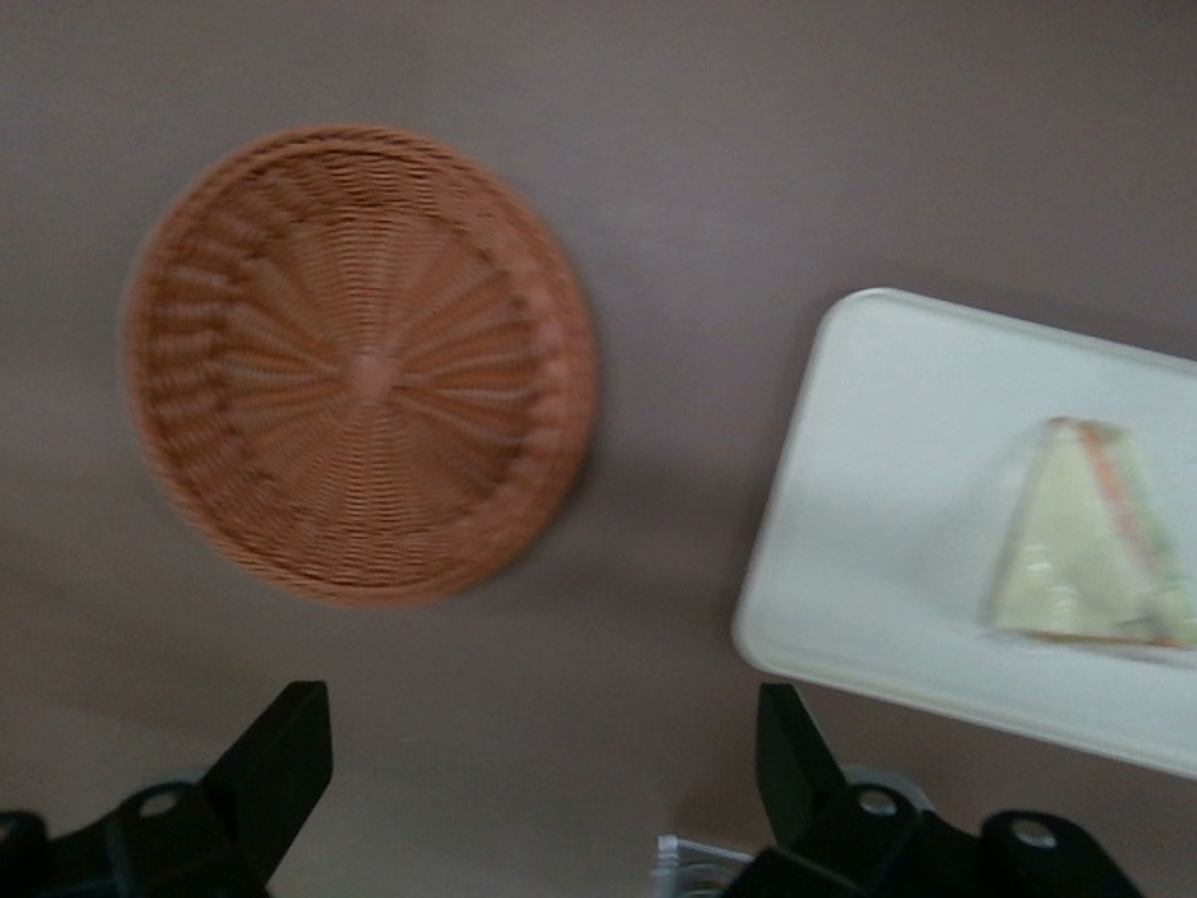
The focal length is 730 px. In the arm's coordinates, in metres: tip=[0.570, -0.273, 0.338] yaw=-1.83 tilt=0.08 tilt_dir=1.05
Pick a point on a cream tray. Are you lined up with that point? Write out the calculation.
Cream tray: pixel (881, 487)
Where the gripper would land: (620, 465)
Offset right in the image ~ 0.173 m
Offset up in the image ~ -0.015 m
Image right, in the arm's axes = (cos(yaw), sin(yaw)) = (cos(-1.83), sin(-1.83)) = (-0.256, -0.967)
Image up, in the arm's axes = (-sin(yaw), cos(yaw)) = (0.967, -0.256)
Move = offset right * image right + offset up * image up = 0.173 * (-0.256, -0.967) + (-0.015) * (0.967, -0.256) = (-0.059, -0.163) m
Target = tip + move = (0.570, -0.273) + (-0.059, -0.163) = (0.511, -0.436) m
Distance to move = sqrt((-0.059)**2 + (-0.163)**2) = 0.173 m
Lined up (within 0.02 m)? 0.173 >= 0.02, so no
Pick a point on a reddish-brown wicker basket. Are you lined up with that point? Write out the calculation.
Reddish-brown wicker basket: pixel (358, 356)
Where the gripper would land: (620, 465)
Offset right in the image ~ -0.173 m
Offset up in the image ~ 0.075 m
Image right, in the arm's axes = (cos(yaw), sin(yaw)) = (cos(-1.83), sin(-1.83)) = (-0.256, -0.967)
Image up, in the arm's axes = (-sin(yaw), cos(yaw)) = (0.967, -0.256)
Move = offset right * image right + offset up * image up = -0.173 * (-0.256, -0.967) + 0.075 * (0.967, -0.256) = (0.117, 0.148) m
Target = tip + move = (0.570, -0.273) + (0.117, 0.148) = (0.687, -0.125) m
Distance to move = sqrt(0.117**2 + 0.148**2) = 0.189 m
Lined up (within 0.02 m)? 0.189 >= 0.02, so no
